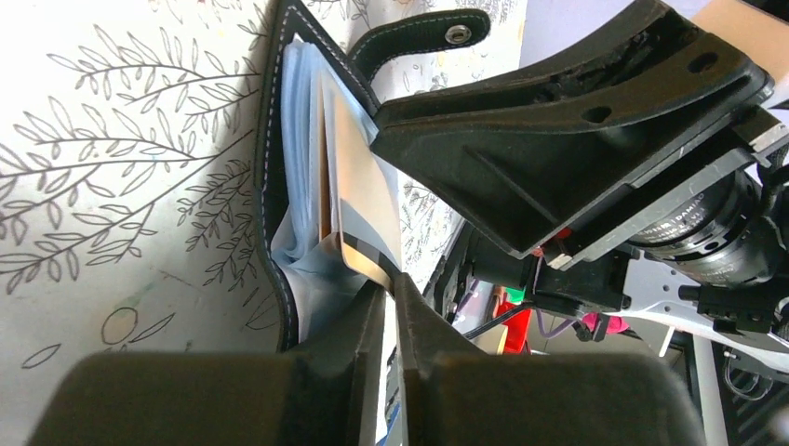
How far does the card holder @ 415,36 sit to either side of the jaws (centimeters)? A rough figure will do.
Answer:
1 to the right
Along the approach axis only, how far from the fingertips to the card holder @ 415,36 (centimeters)? A rough figure will do.
Answer:
7
